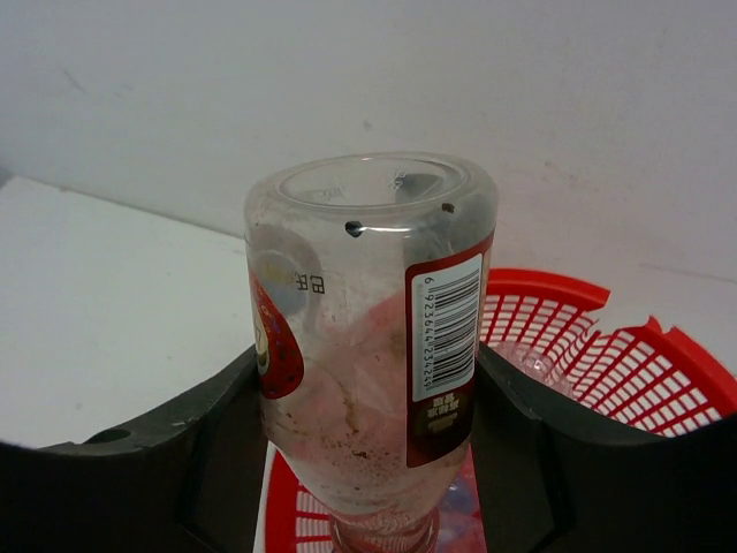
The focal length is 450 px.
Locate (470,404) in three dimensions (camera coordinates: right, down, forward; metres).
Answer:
(0.025, 0.033, 0.119)

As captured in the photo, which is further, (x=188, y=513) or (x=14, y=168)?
(x=14, y=168)

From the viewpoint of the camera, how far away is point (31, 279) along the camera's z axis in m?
0.543

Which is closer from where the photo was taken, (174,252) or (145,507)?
(145,507)

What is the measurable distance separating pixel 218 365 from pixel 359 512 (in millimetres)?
390

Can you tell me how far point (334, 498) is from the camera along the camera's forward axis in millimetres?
120

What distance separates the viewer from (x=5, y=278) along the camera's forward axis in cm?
54.5

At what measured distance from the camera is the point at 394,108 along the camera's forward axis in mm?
315

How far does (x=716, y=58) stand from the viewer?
0.224 m

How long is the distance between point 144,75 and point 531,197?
0.327 meters

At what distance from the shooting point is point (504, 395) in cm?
9.6

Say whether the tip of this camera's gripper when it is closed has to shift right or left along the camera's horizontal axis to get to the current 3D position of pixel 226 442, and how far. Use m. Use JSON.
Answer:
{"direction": "left", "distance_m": 0.029}

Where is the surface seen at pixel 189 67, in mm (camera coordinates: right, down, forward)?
(-142, -164, 346)

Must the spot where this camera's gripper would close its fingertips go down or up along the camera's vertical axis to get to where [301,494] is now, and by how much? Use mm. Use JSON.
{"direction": "down", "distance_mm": 84}

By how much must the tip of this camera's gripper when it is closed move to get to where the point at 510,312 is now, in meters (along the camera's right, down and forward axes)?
(0.089, -0.002, 0.140)

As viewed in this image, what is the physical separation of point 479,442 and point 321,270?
0.217 ft

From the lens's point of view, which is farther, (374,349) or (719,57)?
(719,57)

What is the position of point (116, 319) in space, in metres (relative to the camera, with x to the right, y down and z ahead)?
(-0.292, 0.045, 0.510)

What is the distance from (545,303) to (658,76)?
13.7cm

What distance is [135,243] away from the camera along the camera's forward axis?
1.844 ft

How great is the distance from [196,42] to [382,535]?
0.338 meters

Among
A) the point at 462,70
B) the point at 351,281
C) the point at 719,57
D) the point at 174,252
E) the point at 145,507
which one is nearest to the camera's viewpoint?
the point at 145,507

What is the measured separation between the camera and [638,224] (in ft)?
1.071

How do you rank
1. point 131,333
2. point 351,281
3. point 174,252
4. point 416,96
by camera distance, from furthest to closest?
1. point 174,252
2. point 131,333
3. point 416,96
4. point 351,281

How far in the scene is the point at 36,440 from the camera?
44.4cm

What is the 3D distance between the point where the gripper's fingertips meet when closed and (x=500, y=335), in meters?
0.186

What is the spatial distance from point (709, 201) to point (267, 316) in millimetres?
313
